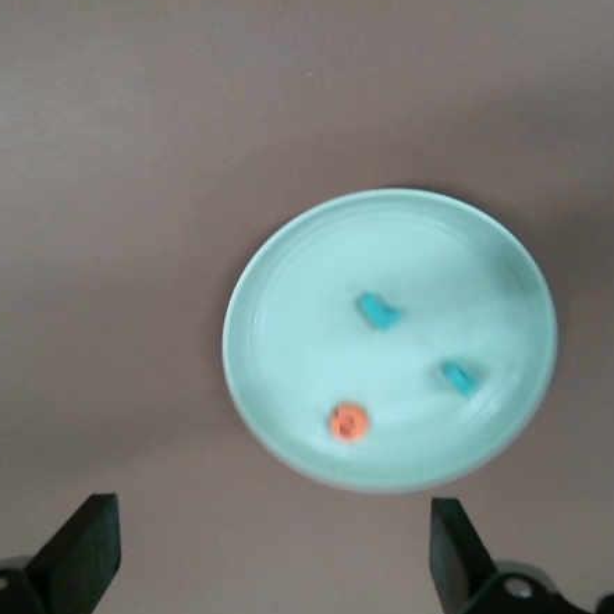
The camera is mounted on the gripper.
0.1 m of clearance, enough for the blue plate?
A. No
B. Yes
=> A. No
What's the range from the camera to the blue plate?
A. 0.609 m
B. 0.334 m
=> B. 0.334 m
